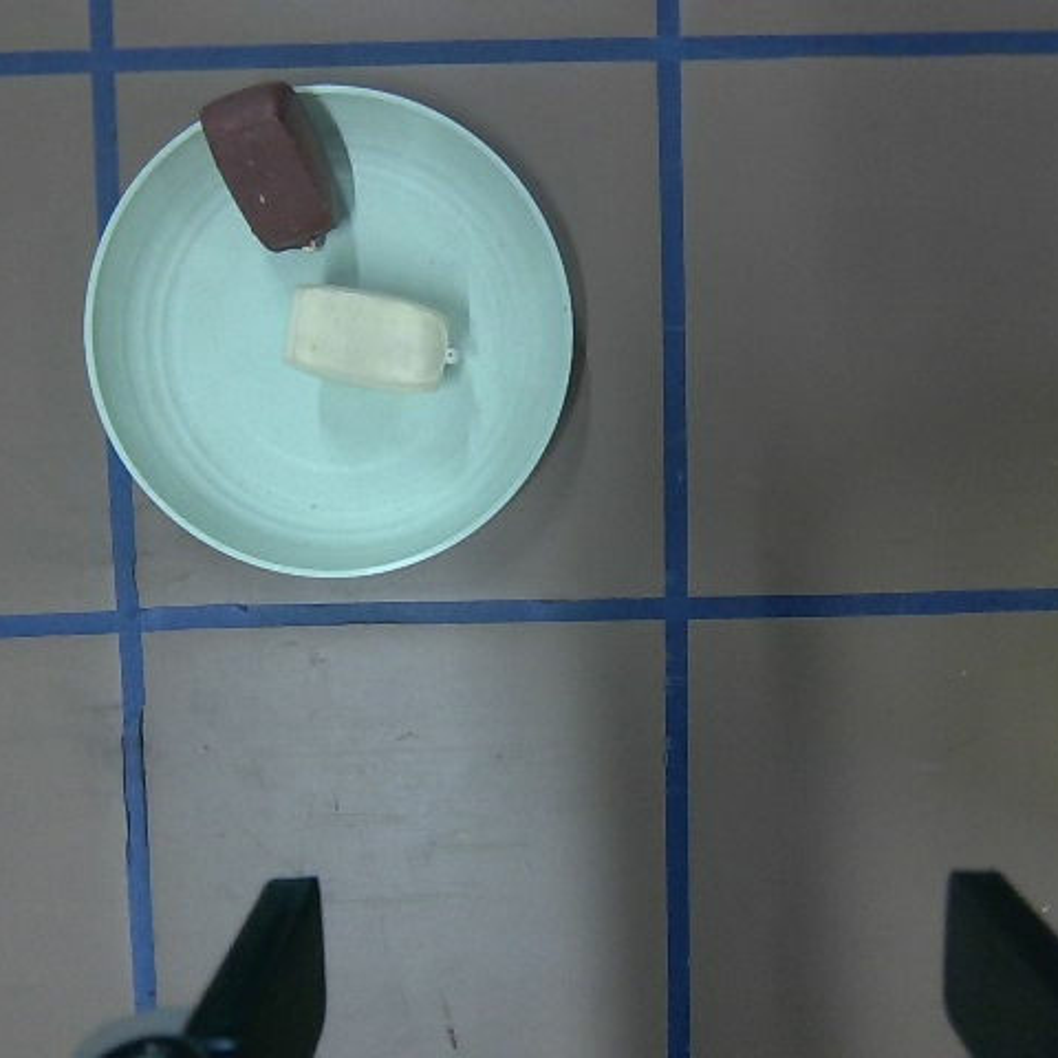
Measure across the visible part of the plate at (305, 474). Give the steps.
Actual size ≈ 20.1 cm
Edges: (100, 412), (560, 256)
Apparent size = √((560 - 100)² + (412 - 256)²) = 486 px
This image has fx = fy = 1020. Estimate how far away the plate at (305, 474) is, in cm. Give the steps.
Distance = focal length × actual size / apparent size = 1020 × 20.1 / 486 = 42.2 cm
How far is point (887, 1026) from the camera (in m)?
0.462
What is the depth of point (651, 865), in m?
0.458
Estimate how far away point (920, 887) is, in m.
0.458
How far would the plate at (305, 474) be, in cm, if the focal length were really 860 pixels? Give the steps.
Distance = focal length × actual size / apparent size = 860 × 20.1 / 486 = 35.6 cm
